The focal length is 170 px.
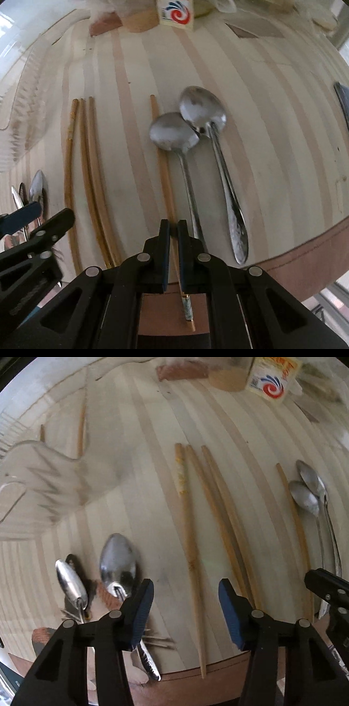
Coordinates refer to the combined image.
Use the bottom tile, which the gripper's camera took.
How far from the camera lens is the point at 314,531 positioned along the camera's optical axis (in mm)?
124

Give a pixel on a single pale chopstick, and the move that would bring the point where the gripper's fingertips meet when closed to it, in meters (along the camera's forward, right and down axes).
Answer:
(188,523), offset (0.009, 0.003, -0.047)

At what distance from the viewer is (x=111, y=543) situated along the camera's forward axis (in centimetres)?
14.3

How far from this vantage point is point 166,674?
0.123m

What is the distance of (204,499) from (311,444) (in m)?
0.171

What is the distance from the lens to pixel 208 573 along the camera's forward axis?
0.132 m

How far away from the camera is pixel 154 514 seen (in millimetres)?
143

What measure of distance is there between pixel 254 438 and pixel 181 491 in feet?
0.334

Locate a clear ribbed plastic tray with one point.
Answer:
(23, 486)

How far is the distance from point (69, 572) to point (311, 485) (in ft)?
0.855

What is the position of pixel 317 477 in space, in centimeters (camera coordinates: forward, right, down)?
(12.7, 15.9, -6.5)

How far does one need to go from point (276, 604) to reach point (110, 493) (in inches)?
7.49

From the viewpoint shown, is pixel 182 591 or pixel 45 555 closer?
pixel 182 591

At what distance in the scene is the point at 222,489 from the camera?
0.137m

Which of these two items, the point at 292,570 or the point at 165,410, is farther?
the point at 165,410

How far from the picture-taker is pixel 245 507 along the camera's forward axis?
0.135 m

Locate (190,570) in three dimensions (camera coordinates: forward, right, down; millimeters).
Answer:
(133, 13, 32)

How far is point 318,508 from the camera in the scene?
122 mm
